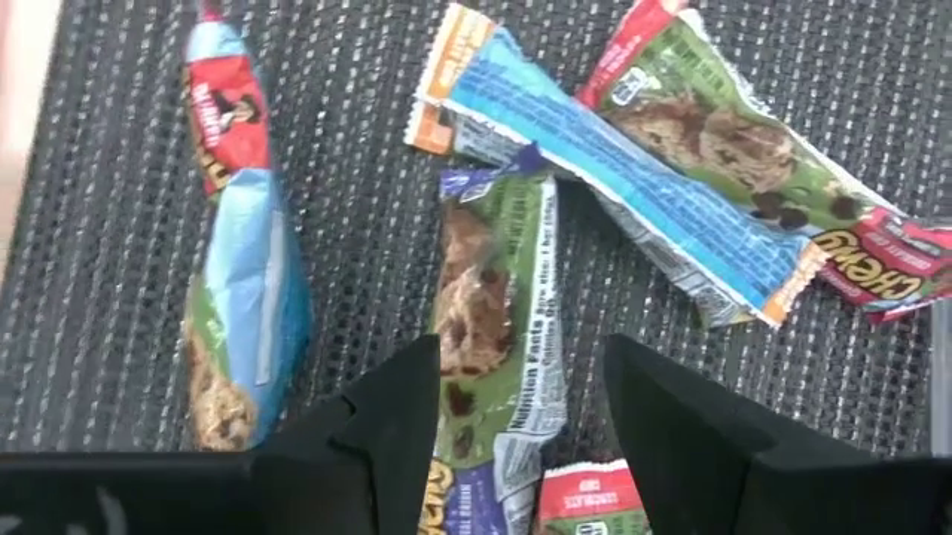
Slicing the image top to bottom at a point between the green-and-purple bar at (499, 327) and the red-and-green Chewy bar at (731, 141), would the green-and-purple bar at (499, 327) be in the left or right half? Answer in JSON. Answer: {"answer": "left"}
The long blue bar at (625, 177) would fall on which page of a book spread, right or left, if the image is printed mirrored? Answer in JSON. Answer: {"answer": "left"}
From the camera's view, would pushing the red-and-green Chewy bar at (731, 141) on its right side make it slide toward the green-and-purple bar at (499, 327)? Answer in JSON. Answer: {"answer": "yes"}
